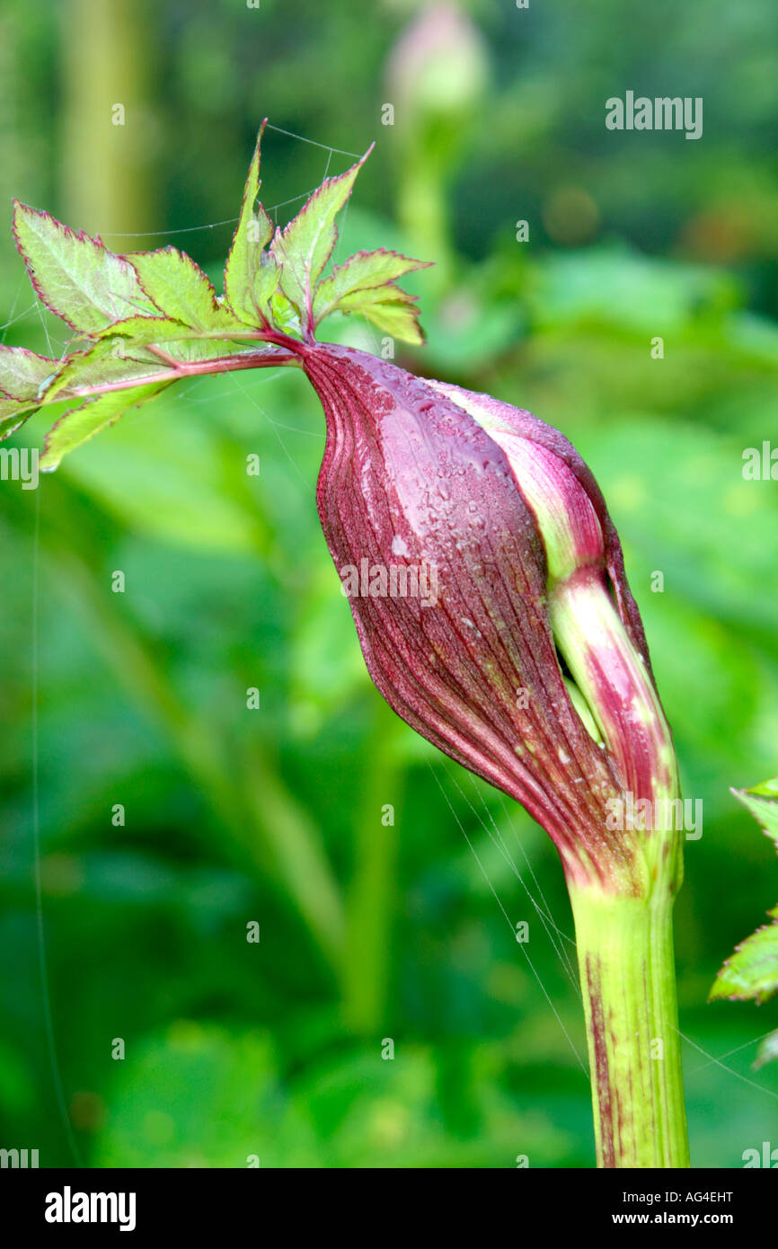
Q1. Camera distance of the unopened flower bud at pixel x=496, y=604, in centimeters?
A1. 24.4 cm

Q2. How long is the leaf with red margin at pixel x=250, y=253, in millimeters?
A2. 29 mm

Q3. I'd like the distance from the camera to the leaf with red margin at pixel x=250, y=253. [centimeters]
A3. 24.8 cm

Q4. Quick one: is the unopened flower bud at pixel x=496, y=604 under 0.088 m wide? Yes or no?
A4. Yes

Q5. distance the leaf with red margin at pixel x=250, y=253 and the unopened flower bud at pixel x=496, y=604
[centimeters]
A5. 6.2 cm

